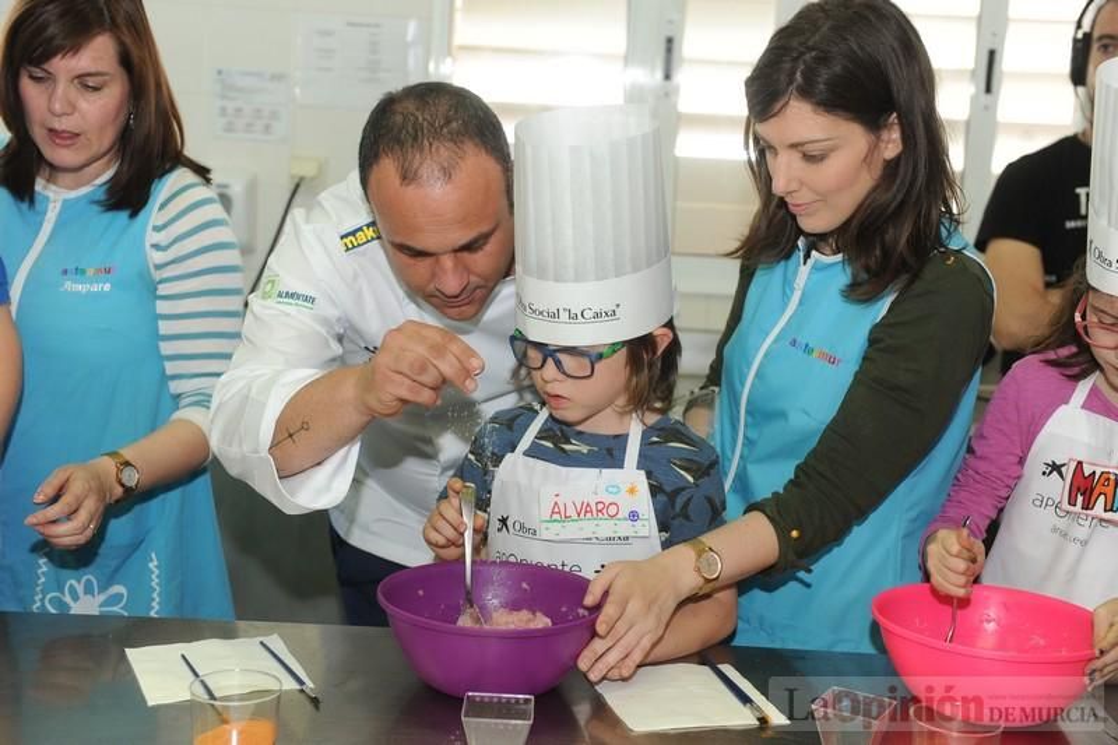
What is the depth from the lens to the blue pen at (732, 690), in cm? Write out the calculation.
Opposite edges: (705, 656), (767, 726)
Physical span parallel to the image plane ≈ 10.9 cm
Span in the image = √((767 - 705)² + (726 - 656)²) = 94 px
Focal length ≈ 1270 px
Distance from the camera = focal length × physical span / span in the image = 1270 × 10.9 / 94 = 147.3 cm
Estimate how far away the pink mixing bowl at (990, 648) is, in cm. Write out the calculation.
Opposite edges: (882, 644), (1093, 648)
Physical span parallel to the image plane ≈ 23.1 cm
Span in the image = √((1093 - 882)² + (648 - 644)²) = 211 px
Distance from the camera = focal length × physical span / span in the image = 1270 × 23.1 / 211 = 139.0 cm
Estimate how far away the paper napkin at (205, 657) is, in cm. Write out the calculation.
Opposite edges: (133, 674), (301, 665)
Physical span parallel to the image plane ≈ 19.9 cm
Span in the image = √((301 - 133)² + (674 - 665)²) = 168 px
Distance from the camera = focal length × physical span / span in the image = 1270 × 19.9 / 168 = 150.4 cm
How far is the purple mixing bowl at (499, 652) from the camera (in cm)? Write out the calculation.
Opposite edges: (388, 621), (595, 614)
Physical span parallel to the image plane ≈ 22.4 cm
Span in the image = √((595 - 388)² + (621 - 614)²) = 207 px
Distance from the camera = focal length × physical span / span in the image = 1270 × 22.4 / 207 = 137.4 cm
